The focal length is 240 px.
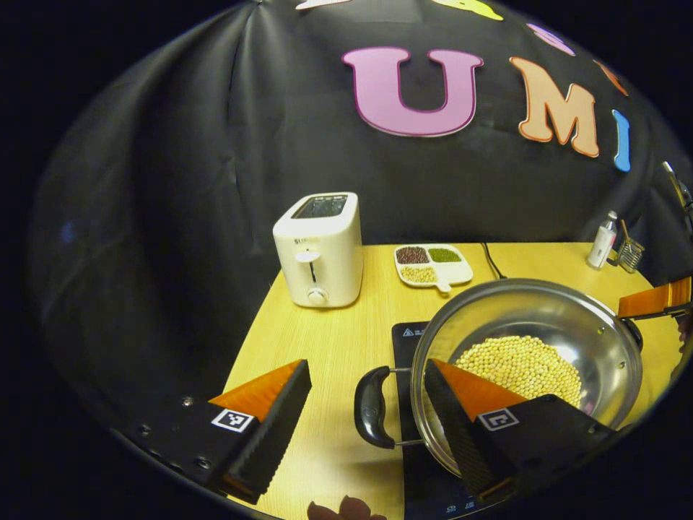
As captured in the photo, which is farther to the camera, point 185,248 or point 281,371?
point 185,248

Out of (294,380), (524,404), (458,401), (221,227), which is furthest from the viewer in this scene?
(221,227)

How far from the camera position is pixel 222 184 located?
0.456 m

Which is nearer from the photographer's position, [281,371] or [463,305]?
[281,371]

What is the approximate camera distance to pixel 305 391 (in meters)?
0.123

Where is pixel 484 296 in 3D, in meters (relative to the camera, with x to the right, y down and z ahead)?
(0.139, 0.042, 0.200)

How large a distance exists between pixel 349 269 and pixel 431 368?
240mm

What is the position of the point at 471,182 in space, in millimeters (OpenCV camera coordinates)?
(279, -203, 439)

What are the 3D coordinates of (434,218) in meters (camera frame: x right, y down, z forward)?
(0.207, -0.114, 0.512)

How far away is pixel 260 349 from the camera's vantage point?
1.014 ft

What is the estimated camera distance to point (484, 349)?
20.5 cm

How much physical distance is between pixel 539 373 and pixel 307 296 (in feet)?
1.168

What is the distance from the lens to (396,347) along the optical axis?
10.14 inches

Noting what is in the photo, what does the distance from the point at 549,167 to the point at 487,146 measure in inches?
7.95

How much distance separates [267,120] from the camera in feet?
1.304

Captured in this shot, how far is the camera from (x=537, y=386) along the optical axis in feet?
0.470

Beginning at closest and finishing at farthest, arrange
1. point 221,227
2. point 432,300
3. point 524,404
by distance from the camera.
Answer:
point 524,404
point 432,300
point 221,227

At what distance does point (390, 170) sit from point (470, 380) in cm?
46.4

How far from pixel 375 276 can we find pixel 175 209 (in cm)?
45.2

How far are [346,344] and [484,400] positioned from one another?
10.00 inches

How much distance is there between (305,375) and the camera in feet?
0.425

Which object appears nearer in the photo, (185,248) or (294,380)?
(294,380)

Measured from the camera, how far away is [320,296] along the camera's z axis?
1.177ft
